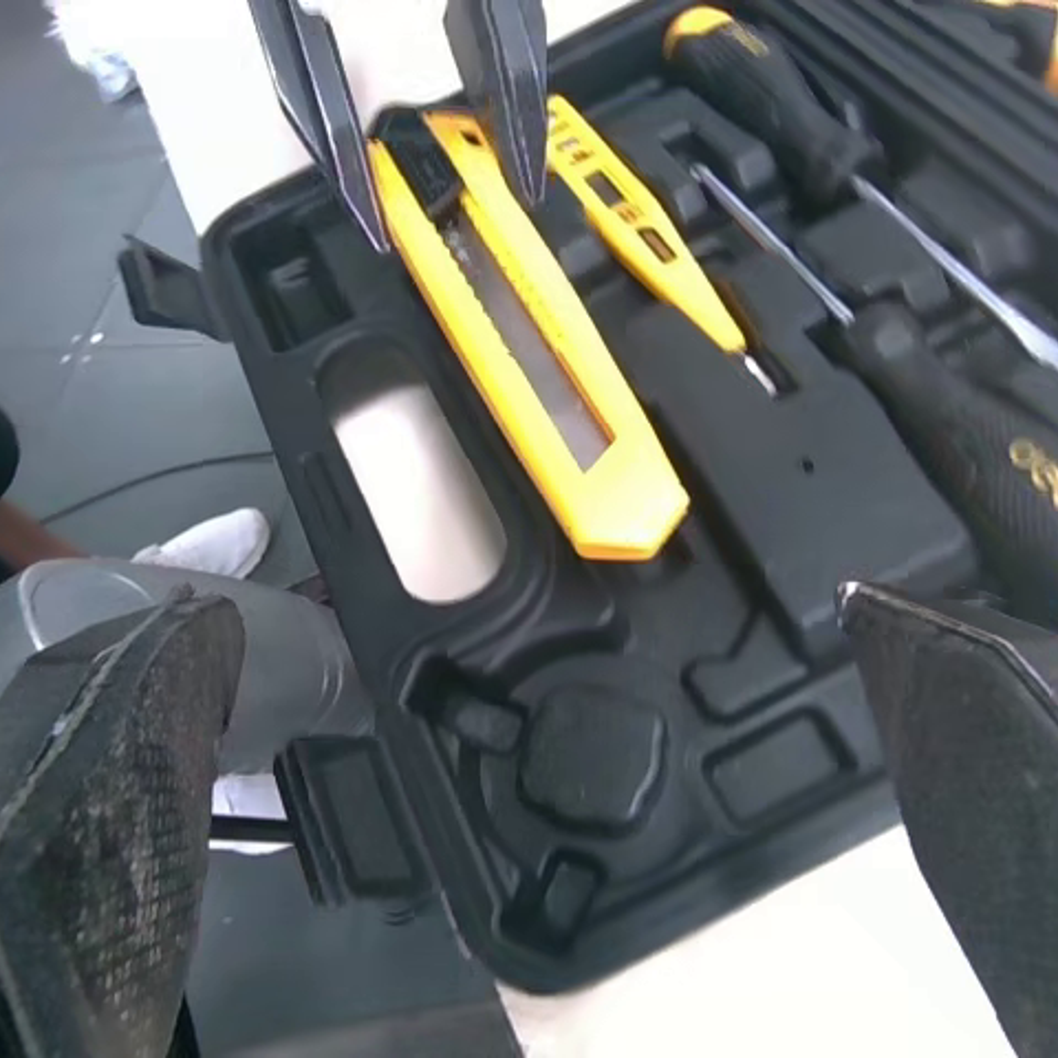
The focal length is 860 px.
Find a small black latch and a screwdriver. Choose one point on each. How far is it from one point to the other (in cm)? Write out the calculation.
Small black latch: at (355, 832), depth: about 14.6 cm
Screwdriver: at (1054, 534), depth: about 16.0 cm
Difference across the image: about 13.9 cm
Depth difference = 16.0 - 14.6 = 1.4 cm
Straight-line distance = sqrt(difference across the image^2 + depth difference^2) = sqrt(13.9^2 + 1.4^2) = 14.0 cm
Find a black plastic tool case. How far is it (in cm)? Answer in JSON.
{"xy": [613, 750], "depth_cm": 16.3}
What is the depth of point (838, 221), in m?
0.211
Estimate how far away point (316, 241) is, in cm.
25.4
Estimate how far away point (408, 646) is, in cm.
17.6
